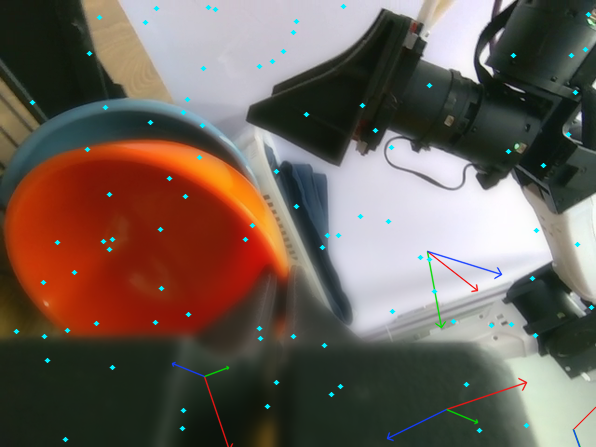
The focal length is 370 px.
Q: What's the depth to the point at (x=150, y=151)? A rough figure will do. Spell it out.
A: one hundred sixteen millimetres
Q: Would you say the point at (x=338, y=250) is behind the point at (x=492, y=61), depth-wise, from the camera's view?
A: yes
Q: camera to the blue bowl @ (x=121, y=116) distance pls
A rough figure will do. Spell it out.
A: one hundred fifty-nine millimetres
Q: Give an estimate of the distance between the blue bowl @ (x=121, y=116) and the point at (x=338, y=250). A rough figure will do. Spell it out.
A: six hundred forty-three millimetres
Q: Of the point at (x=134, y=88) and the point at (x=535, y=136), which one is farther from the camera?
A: the point at (x=134, y=88)
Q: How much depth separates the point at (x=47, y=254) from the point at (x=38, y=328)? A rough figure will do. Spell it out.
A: thirty-three millimetres
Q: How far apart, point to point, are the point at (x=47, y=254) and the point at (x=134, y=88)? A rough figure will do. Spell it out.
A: three hundred eleven millimetres
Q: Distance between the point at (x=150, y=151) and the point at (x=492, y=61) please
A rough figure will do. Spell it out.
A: two hundred fifty-five millimetres
